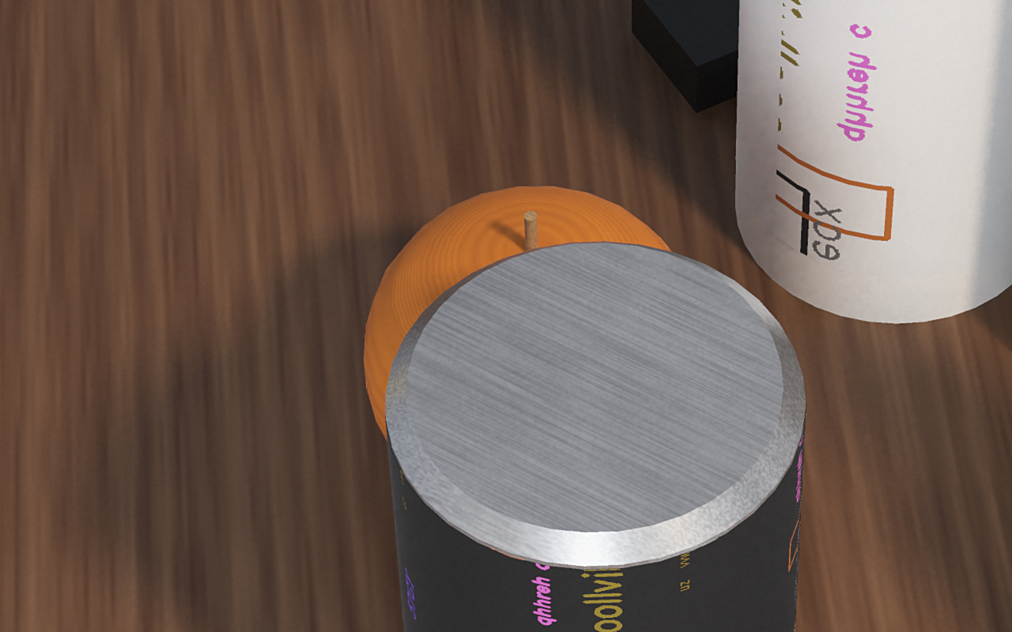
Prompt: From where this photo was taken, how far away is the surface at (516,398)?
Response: approximately 64.2 centimeters

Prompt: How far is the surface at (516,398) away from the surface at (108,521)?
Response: approximately 15.3 centimeters

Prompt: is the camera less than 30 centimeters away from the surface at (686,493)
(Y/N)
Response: N

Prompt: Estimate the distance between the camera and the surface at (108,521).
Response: approximately 76.6 centimeters

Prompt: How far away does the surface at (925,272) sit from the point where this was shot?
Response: approximately 78.2 centimeters

